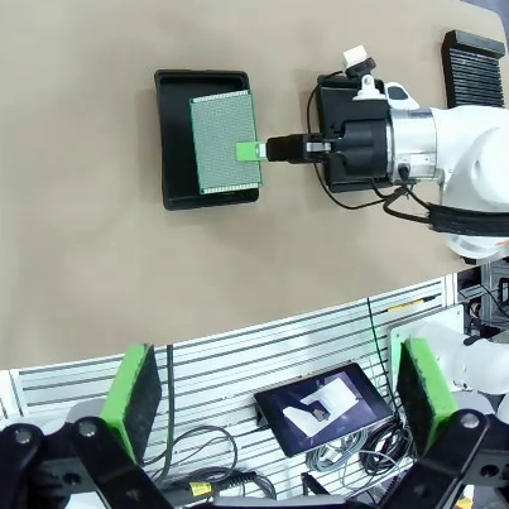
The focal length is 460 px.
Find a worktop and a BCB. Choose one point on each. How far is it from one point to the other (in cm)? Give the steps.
Worktop: pixel (37, 157), depth ≈ 53.6 cm
BCB: pixel (220, 143), depth ≈ 55.5 cm
Offset across the image ≈ 24.3 cm
Depth offset = 55.5 − 53.6 = 1.9 cm
Total distance = √(offset across the image² + depth offset²) = √(24.3² + 1.9²) = 24.4 cm
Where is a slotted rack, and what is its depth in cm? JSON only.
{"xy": [470, 66], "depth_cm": 88.5}
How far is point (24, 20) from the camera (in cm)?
51.6
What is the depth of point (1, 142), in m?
0.51
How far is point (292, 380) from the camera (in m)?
0.88
